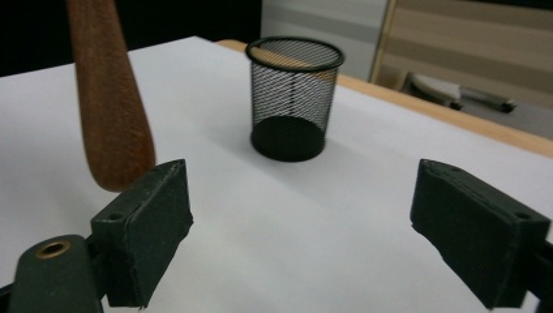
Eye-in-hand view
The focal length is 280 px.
Of the handle and the cup, which sits deeper in the scene? the cup
How long do you think the cup is? approximately 12.6 cm
How distant is the cup at 284,103 from the handle at 120,151? approximately 15.0 cm
Before I do anything, I need to know how wide the cup is. approximately 7.4 cm
